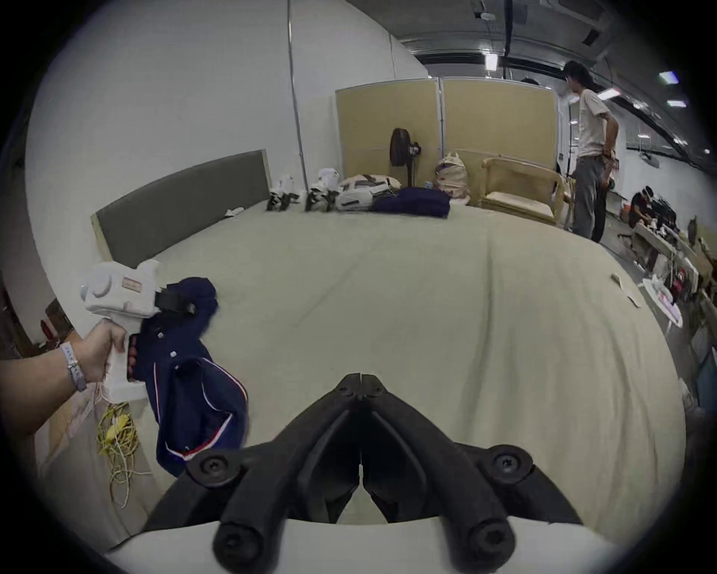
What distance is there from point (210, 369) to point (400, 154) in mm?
1867

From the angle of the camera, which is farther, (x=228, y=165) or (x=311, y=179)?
(x=311, y=179)

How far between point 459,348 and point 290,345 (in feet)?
0.742

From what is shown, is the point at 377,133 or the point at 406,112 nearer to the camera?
the point at 406,112

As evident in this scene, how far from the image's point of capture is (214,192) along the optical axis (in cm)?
99.8

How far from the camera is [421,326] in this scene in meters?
0.285

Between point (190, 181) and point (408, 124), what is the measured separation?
1730mm

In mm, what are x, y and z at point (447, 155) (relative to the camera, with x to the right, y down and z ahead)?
(762, -1120, 1485)

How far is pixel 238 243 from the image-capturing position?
26.40 inches

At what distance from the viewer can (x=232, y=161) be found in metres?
1.027

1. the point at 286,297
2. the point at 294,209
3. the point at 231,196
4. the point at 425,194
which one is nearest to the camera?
the point at 286,297

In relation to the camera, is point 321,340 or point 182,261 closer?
point 321,340

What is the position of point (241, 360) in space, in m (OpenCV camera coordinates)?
(-0.165, 0.103, 0.260)

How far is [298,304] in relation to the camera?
1.157 ft

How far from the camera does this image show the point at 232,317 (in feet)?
1.114

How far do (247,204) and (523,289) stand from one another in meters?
1.492

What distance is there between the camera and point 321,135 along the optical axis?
5.409 ft

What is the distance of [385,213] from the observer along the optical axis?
740mm

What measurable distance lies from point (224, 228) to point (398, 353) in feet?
3.358

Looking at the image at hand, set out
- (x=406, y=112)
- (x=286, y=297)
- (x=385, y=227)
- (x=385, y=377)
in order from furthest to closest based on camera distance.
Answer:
(x=406, y=112), (x=385, y=227), (x=286, y=297), (x=385, y=377)

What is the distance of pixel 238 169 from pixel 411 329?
4.635 feet

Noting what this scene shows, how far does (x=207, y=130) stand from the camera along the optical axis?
2.781ft

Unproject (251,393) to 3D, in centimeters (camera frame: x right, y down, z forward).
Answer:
(-13.1, 12.9, 21.8)
